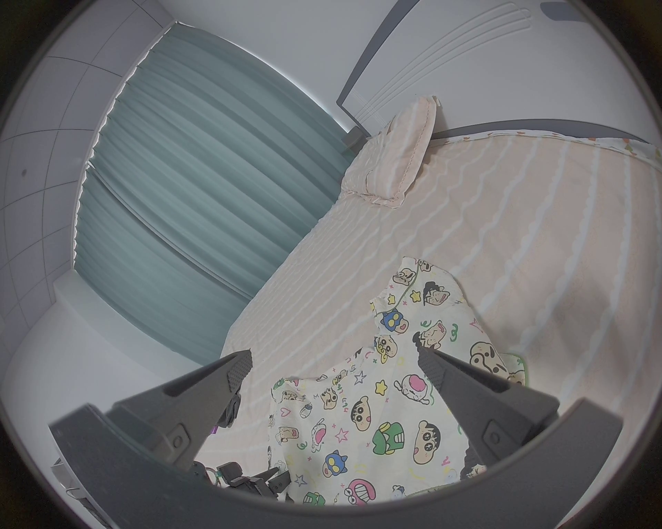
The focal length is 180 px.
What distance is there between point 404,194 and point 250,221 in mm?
1278

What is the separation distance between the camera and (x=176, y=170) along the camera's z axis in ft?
3.55

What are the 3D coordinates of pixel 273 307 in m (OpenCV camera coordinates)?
(-0.292, 0.218, 0.874)

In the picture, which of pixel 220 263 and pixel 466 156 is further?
pixel 220 263

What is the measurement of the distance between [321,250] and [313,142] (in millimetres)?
1028

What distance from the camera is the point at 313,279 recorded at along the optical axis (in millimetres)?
689

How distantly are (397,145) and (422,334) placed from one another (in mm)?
588

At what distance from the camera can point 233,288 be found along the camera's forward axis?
161.2cm

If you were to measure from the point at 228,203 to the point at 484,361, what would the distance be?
1.66 m

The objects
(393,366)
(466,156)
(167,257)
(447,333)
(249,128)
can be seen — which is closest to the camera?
(447,333)

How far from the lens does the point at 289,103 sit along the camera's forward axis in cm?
108.8

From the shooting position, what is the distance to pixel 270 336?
0.68 metres

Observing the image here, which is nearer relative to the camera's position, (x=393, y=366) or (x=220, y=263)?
(x=393, y=366)

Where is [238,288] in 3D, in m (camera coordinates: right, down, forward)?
(-0.901, 0.227, 1.624)

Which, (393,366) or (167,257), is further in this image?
(167,257)

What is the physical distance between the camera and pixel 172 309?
5.288 feet

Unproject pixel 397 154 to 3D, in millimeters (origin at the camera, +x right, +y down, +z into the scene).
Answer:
(225, -371, 518)

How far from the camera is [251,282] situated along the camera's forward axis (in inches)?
64.72

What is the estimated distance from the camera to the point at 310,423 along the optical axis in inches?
10.61

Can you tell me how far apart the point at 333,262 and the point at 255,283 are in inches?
50.42

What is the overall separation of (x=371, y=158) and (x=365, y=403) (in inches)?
35.33

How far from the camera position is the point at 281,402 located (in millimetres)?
325

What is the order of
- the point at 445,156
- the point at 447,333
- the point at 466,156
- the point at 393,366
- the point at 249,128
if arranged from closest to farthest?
1. the point at 447,333
2. the point at 393,366
3. the point at 466,156
4. the point at 445,156
5. the point at 249,128
